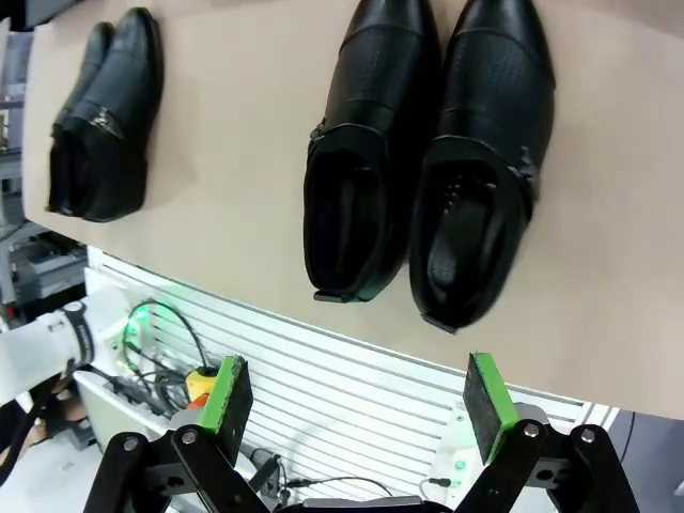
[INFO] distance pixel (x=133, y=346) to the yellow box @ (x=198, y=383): 0.198 metres.
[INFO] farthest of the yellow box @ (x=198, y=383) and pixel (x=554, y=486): The yellow box @ (x=198, y=383).
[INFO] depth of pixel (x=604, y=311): 0.278 metres.
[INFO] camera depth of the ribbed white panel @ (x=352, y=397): 0.568 metres.
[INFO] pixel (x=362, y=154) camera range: 0.231 metres.
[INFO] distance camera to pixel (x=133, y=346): 0.694 metres.
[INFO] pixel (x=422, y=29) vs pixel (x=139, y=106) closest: Pixel (x=422, y=29).
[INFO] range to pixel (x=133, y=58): 0.363 metres.
